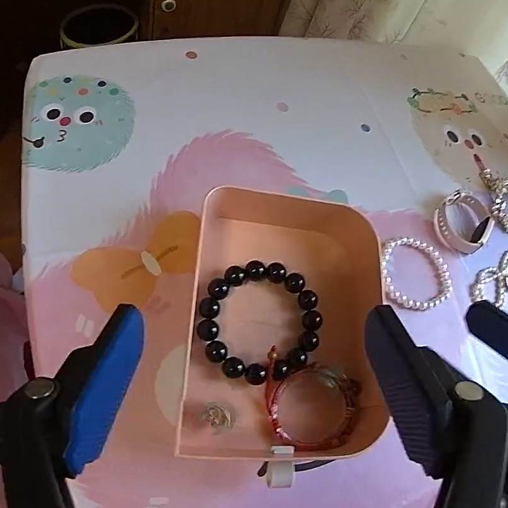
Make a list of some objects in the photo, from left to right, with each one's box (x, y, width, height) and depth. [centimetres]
black trash bin: [60, 4, 78, 45], 103.5 cm
pink plastic tray: [175, 186, 214, 275], 31.3 cm
red bracelet: [265, 346, 96, 105], 25.4 cm
white pearl bracelet: [381, 237, 71, 74], 30.2 cm
silver bangle: [434, 190, 59, 65], 33.6 cm

